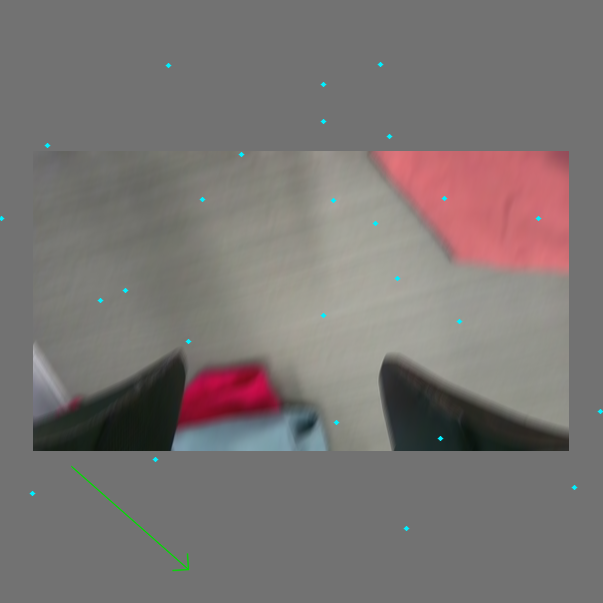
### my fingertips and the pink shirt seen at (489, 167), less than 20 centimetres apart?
no

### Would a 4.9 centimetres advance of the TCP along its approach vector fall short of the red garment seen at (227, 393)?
yes

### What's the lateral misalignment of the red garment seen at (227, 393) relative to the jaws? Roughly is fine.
Should be 6 centimetres to the left.

